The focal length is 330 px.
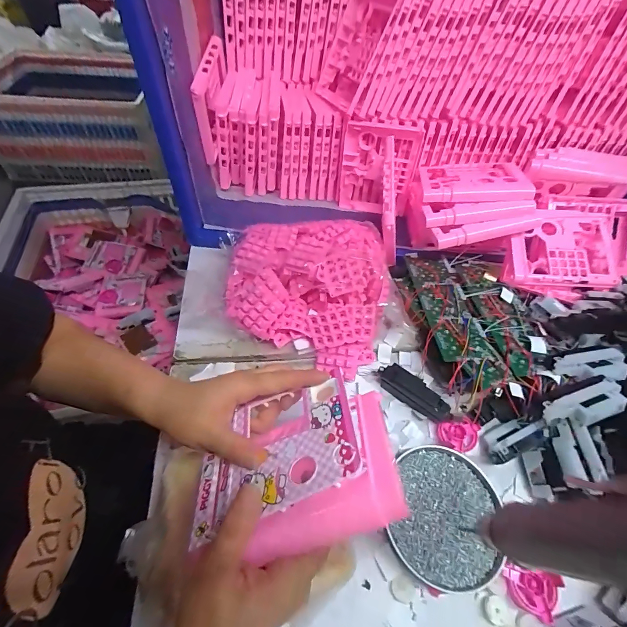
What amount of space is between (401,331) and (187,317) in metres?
0.329

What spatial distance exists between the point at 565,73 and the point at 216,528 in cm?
75.2

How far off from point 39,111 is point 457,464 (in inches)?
84.02

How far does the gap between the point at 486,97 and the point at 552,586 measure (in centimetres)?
66.2

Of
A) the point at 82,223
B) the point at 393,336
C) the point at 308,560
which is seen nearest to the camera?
the point at 308,560

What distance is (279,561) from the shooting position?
0.219 metres

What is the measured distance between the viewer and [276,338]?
463mm

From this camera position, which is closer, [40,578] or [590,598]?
[40,578]

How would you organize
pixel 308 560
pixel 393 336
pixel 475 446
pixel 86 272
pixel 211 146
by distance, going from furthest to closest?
pixel 86 272, pixel 211 146, pixel 393 336, pixel 475 446, pixel 308 560

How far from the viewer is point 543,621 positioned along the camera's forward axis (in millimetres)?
323

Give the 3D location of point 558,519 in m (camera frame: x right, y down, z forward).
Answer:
(0.128, 0.108, 0.172)

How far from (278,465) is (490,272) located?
473 millimetres

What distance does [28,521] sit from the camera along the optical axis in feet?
0.762

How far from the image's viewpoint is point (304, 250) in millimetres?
470

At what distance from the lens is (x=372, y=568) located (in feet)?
1.136

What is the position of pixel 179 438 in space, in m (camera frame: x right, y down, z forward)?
(-0.118, 0.110, 0.289)

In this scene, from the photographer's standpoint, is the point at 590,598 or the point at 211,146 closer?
the point at 590,598

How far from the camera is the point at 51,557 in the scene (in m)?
0.239

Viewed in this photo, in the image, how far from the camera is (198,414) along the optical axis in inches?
11.53

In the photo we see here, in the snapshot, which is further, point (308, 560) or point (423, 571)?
point (423, 571)

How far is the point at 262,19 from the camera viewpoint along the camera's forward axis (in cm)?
56.9

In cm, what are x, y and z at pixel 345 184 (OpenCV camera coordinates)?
(6.4, -25.4, 64.9)

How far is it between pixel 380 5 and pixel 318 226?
349mm
